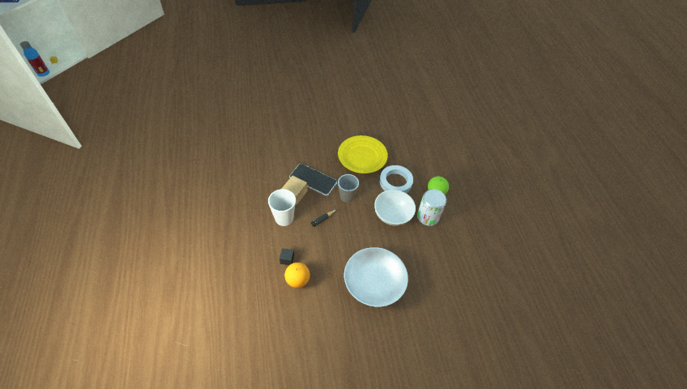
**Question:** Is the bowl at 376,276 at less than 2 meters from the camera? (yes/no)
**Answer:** yes

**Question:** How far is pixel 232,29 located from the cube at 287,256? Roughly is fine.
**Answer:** 1.2 meters

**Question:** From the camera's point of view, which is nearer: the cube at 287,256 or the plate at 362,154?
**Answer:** the cube

